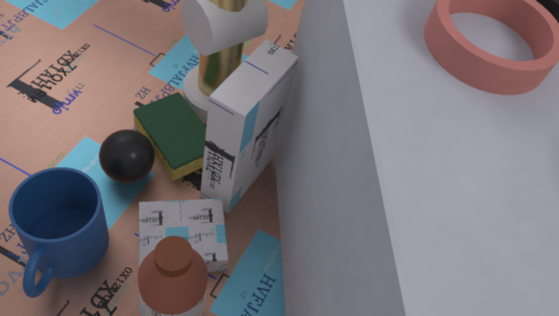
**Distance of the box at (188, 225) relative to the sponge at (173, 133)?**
12.1 cm

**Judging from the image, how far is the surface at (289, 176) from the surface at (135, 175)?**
16.7 cm

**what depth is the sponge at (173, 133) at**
62.7 cm

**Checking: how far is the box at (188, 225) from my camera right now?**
56.4 cm

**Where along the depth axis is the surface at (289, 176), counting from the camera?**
57.1 cm

